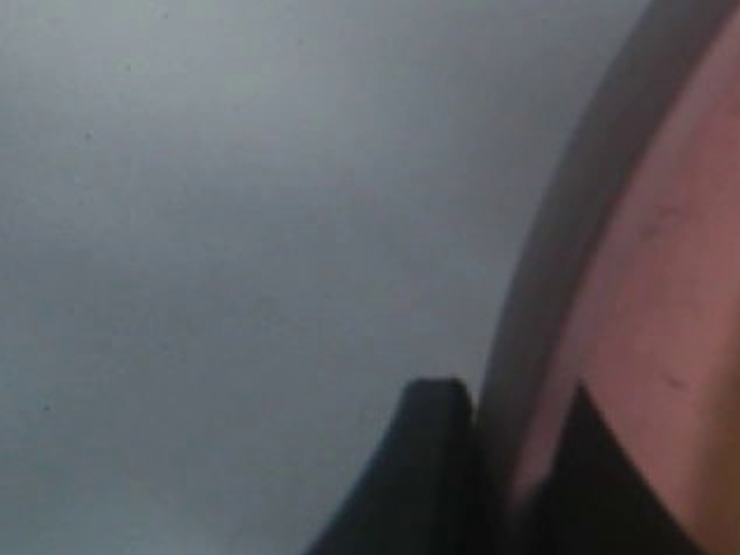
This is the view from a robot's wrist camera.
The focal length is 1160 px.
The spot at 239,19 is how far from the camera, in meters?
0.23 meters.
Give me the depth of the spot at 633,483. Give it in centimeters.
9 centimeters.
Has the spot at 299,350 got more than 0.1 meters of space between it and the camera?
Yes.
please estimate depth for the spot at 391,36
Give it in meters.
0.24 meters.
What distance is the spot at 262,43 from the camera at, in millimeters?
230 millimeters.
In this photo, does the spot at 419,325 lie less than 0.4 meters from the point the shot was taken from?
Yes.
